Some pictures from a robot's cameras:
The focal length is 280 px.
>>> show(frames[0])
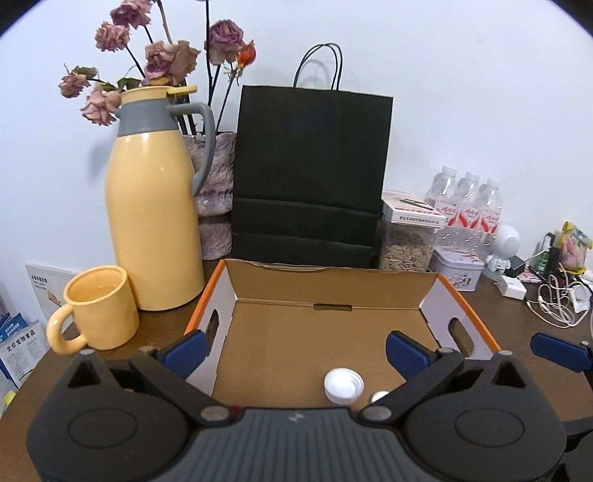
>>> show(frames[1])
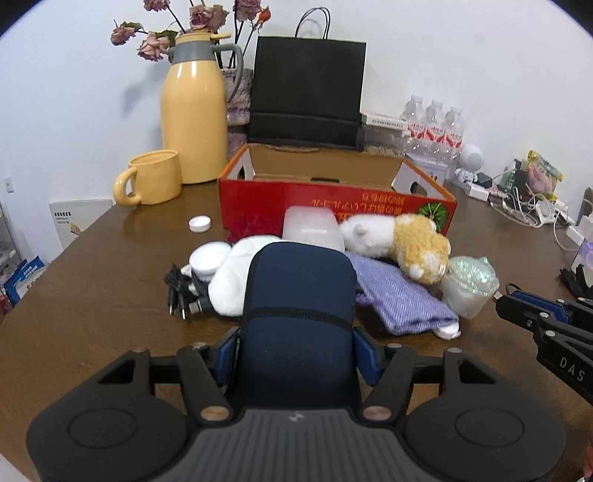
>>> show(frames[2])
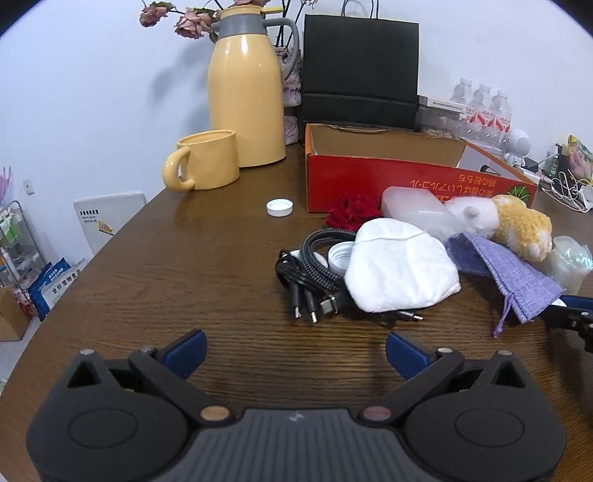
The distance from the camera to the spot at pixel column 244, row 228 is 295 mm.
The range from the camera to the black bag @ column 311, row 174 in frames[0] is 435 mm.
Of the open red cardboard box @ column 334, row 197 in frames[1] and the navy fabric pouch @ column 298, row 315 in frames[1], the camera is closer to the navy fabric pouch.
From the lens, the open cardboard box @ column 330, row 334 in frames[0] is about 360 mm away.
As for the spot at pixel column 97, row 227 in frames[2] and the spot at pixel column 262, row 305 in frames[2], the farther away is the spot at pixel column 97, row 227 in frames[2].
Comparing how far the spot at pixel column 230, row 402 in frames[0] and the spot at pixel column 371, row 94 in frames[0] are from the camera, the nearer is the spot at pixel column 230, row 402 in frames[0].
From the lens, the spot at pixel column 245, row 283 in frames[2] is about 224 mm away.
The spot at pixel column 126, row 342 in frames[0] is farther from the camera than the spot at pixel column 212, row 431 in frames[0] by 251 mm.
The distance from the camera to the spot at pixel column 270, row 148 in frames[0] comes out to 421 mm.
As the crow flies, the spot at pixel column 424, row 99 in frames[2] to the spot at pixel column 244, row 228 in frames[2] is 473 mm.
